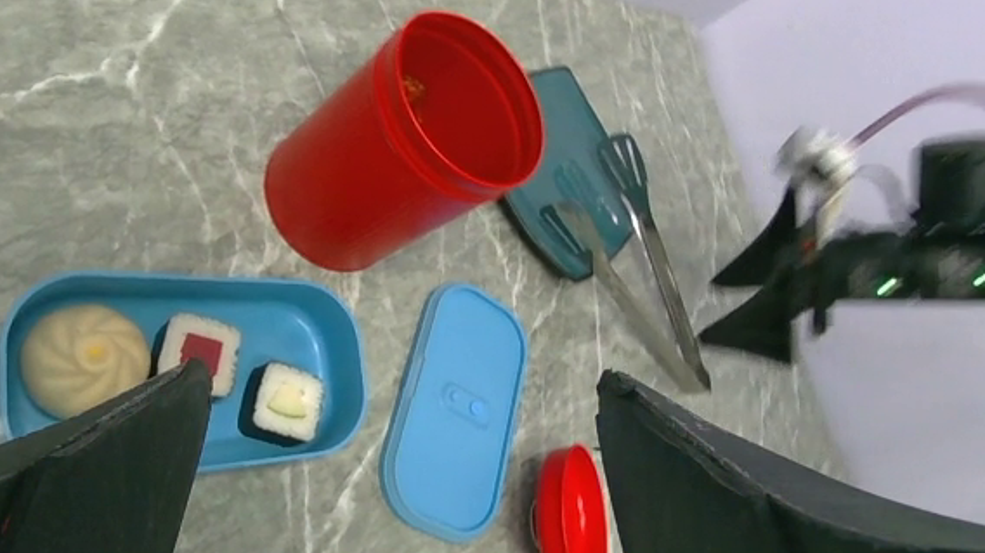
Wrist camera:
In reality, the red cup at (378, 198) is 4 inches wide.
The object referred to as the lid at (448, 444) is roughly 7 inches long.
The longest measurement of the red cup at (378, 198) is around 7 inches.
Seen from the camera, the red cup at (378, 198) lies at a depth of 15 inches.
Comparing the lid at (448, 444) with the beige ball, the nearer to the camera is the beige ball.
